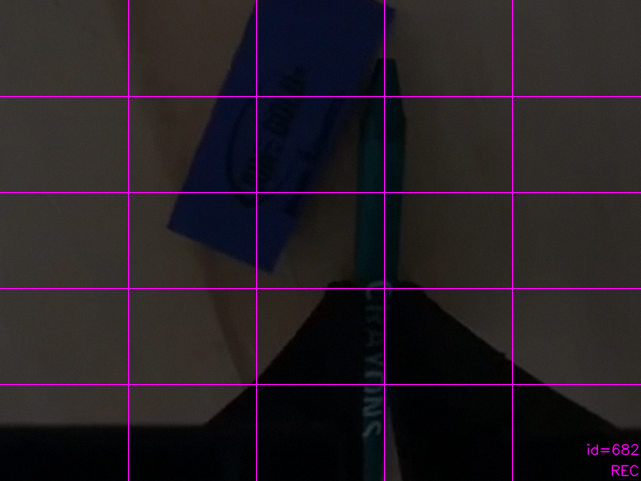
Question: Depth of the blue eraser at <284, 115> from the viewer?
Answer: 8.3 cm

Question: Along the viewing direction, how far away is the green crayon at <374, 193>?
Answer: 8.7 cm

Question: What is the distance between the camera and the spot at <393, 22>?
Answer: 8.7 cm

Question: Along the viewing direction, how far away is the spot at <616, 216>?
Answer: 9.3 cm

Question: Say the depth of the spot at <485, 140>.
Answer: 9.1 cm

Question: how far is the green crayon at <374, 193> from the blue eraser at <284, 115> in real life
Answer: 1.7 cm

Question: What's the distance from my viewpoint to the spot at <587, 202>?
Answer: 9.3 cm

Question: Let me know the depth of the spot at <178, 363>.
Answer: 10.6 cm

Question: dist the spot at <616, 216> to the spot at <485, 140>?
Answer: 2.5 cm

